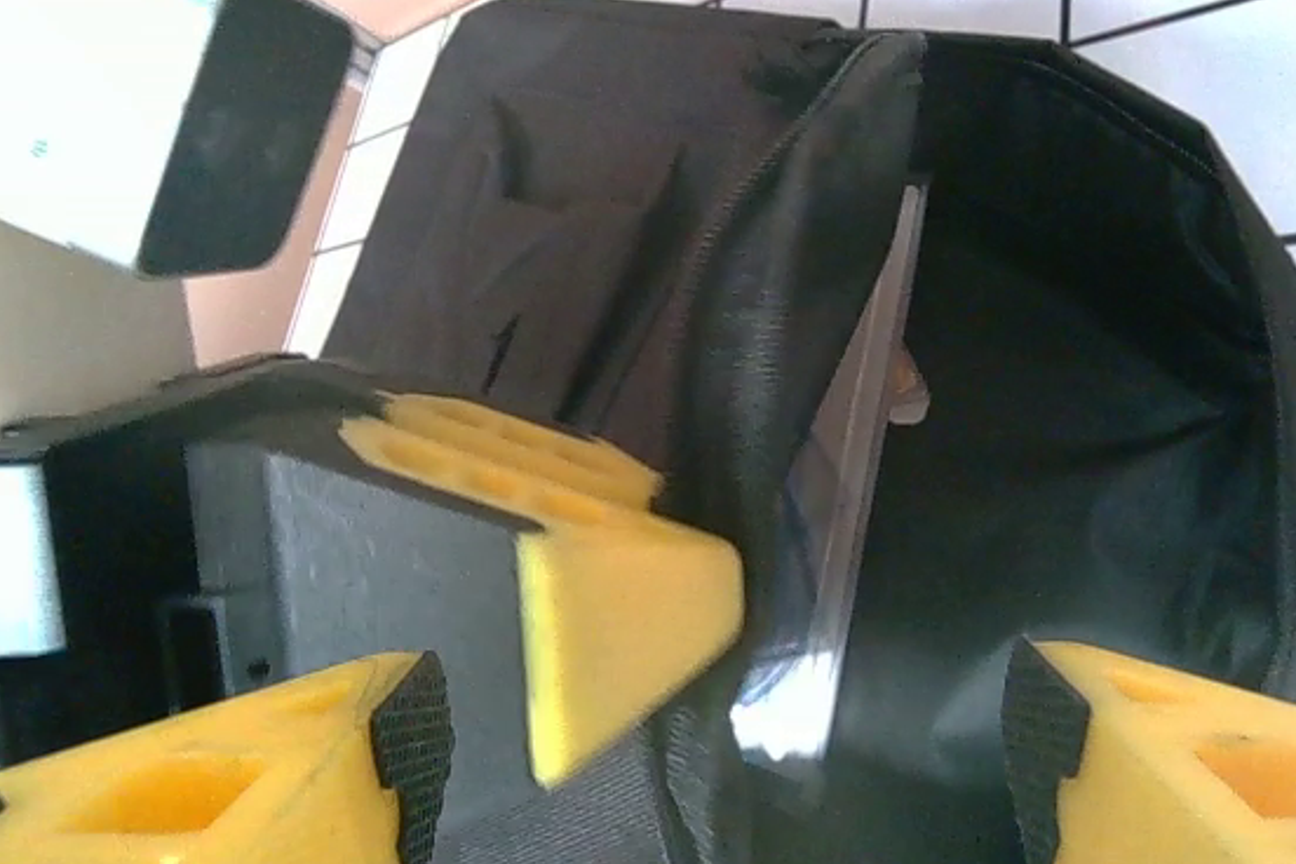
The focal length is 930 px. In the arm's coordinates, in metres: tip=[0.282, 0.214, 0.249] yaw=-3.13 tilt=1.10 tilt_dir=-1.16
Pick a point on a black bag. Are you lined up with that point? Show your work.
Black bag: pixel (628, 240)
Where the gripper would land if it went straight down: (1245, 796)
Gap right in the image ≈ -0.132 m
Gap up in the image ≈ 0.186 m
Image right, in the arm's axes = (cos(yaw), sin(yaw)) = (cos(-3.13), sin(-3.13)) = (-1.000, -0.012)
Image up, in the arm's axes = (-sin(yaw), cos(yaw)) = (0.012, -1.000)
Move = gap right × image right + gap up × image up = -0.132 × (-1.000, -0.012) + 0.186 × (0.012, -1.000) = (0.134, -0.184) m
New position = tip + move = (0.282, 0.214) + (0.134, -0.184) = (0.416, 0.030) m
Distance to move = √(0.134² + (-0.184)²) = 0.228 m
Lined up (within 0.02 m)? 0.228 ≥ 0.02, so no
